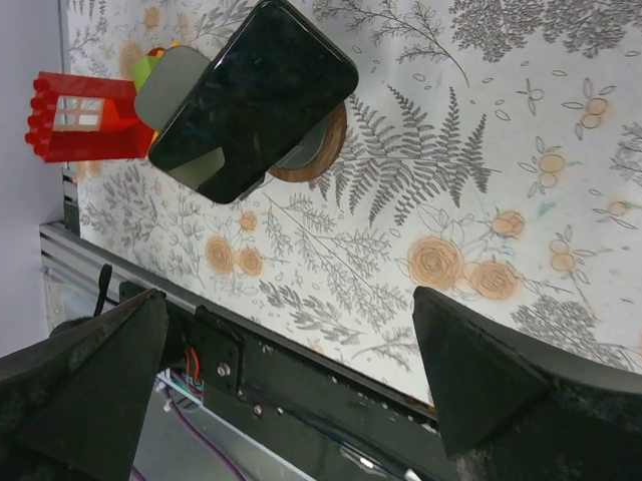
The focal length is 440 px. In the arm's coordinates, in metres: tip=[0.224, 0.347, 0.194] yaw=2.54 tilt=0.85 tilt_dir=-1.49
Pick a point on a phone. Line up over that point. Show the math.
Phone: at (280, 77)
Spot straight below the gripper: (452, 216)
Offset right in the image ~ -0.075 m
Offset up in the image ~ 0.087 m
Image right, in the arm's axes = (cos(yaw), sin(yaw)) = (cos(2.54), sin(2.54)) = (-0.824, 0.566)
Image up, in the arm's axes = (-sin(yaw), cos(yaw)) = (-0.566, -0.824)
Move = offset right * image right + offset up * image up = -0.075 * (-0.824, 0.566) + 0.087 * (-0.566, -0.824) = (0.013, -0.114) m
Target = tip + move = (0.224, 0.347) + (0.013, -0.114) = (0.237, 0.233) m
Length of the move = sqrt(0.013**2 + (-0.114)**2) = 0.115 m
Lined up before the move (within 0.02 m)? 0.115 >= 0.02, so no
